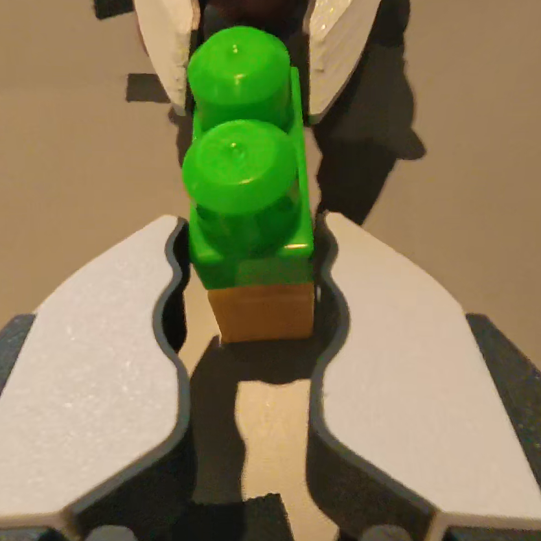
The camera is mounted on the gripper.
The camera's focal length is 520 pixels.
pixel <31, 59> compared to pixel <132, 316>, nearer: Pixel <132, 316>.
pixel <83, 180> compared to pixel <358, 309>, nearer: Pixel <358, 309>.
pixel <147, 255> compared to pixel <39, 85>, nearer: Pixel <147, 255>.
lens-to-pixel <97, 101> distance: 0.243 meters.
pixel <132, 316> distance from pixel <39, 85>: 0.201 meters.
